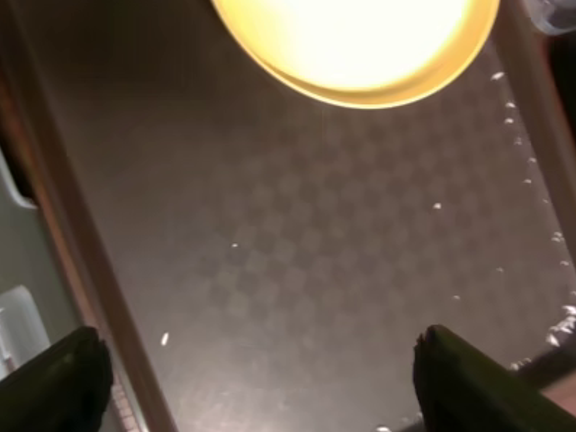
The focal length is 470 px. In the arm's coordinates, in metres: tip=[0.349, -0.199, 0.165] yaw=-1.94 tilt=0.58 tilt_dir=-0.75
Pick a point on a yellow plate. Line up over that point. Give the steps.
Yellow plate: pixel (357, 3)
Where the gripper would land: (181, 271)
Offset right in the image ~ 0.100 m
Offset up in the image ~ 0.160 m
Image right, in the arm's axes = (cos(yaw), sin(yaw)) = (cos(-1.94), sin(-1.94)) = (-0.361, -0.933)
Image up, in the arm's axes = (-sin(yaw), cos(yaw)) = (0.933, -0.361)
Move = offset right * image right + offset up * image up = 0.100 * (-0.361, -0.933) + 0.160 * (0.933, -0.361) = (0.113, -0.151) m
New position = tip + move = (0.349, -0.199) + (0.113, -0.151) = (0.462, -0.350) m
Distance to move = sqrt(0.113**2 + (-0.151)**2) = 0.189 m
Lined up before the move (within 0.02 m)? 0.189 >= 0.02, so no
